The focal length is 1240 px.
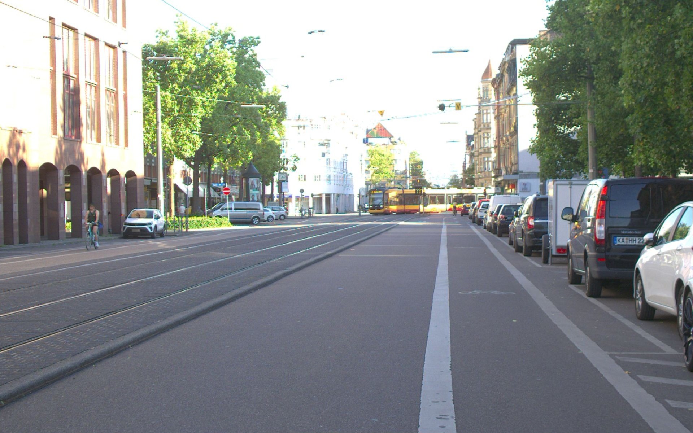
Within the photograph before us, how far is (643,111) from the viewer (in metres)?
39.0

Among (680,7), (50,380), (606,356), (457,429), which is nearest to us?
(457,429)

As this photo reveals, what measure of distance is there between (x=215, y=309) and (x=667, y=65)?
1937 centimetres

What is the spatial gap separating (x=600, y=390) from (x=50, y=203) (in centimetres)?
4716

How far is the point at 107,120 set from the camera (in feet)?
214

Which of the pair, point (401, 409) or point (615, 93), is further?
point (615, 93)

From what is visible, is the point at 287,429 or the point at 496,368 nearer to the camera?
the point at 287,429

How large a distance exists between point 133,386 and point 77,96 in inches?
2026

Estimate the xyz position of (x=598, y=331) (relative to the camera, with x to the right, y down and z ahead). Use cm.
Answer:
(294, 137, 1432)

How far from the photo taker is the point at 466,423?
27.5ft

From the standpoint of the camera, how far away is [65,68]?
5788 cm

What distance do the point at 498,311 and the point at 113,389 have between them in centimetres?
771

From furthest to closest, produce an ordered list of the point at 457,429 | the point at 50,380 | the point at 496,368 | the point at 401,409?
the point at 496,368
the point at 50,380
the point at 401,409
the point at 457,429

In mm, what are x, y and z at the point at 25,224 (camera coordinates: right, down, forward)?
(-13353, 511, 51856)

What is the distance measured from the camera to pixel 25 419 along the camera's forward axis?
8583mm

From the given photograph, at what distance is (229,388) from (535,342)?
435 cm

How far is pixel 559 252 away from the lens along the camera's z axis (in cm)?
3032

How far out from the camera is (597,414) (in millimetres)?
8759

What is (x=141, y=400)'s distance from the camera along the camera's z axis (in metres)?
9.35

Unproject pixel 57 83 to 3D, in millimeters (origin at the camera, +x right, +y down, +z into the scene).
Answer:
(-13049, -5813, 56323)

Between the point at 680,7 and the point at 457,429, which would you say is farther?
the point at 680,7

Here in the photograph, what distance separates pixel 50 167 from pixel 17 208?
3351 mm

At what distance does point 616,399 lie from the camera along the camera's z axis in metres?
9.40
